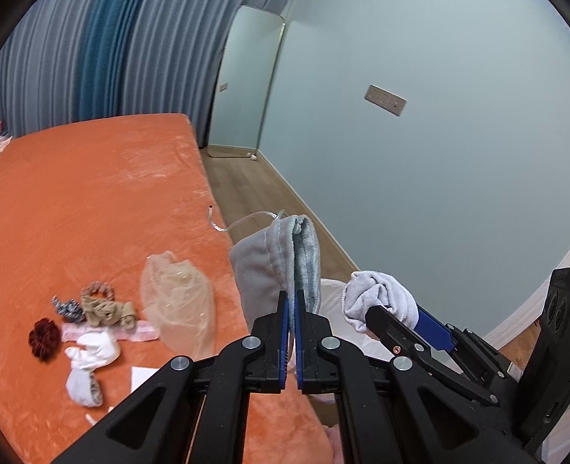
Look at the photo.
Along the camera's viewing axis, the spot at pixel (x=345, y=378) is 6.0cm out.
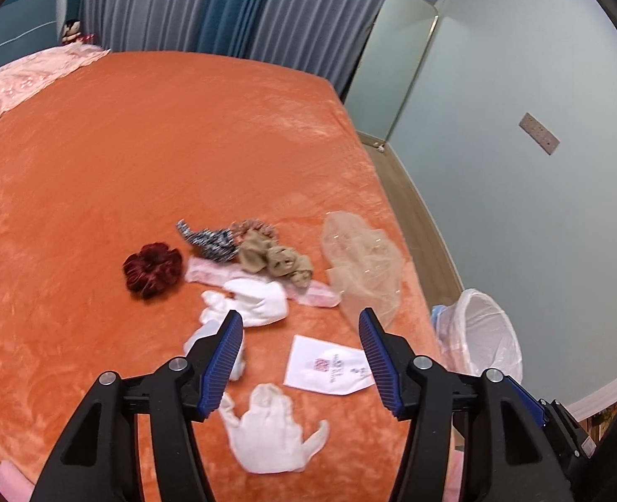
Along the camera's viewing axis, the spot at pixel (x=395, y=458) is 23.9cm out.
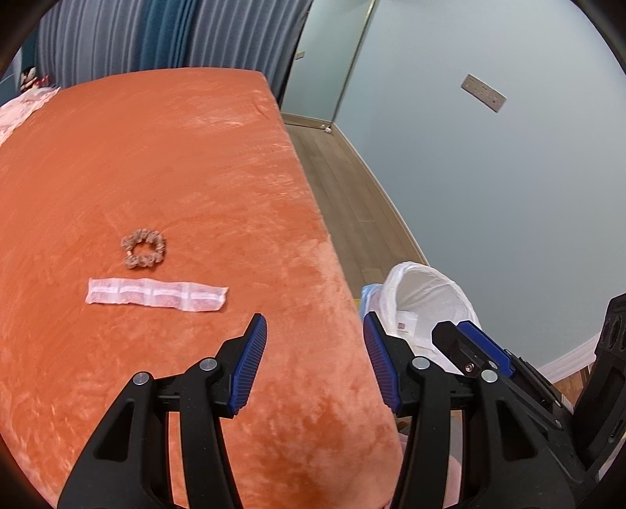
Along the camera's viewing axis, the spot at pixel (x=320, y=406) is 25.2cm out.
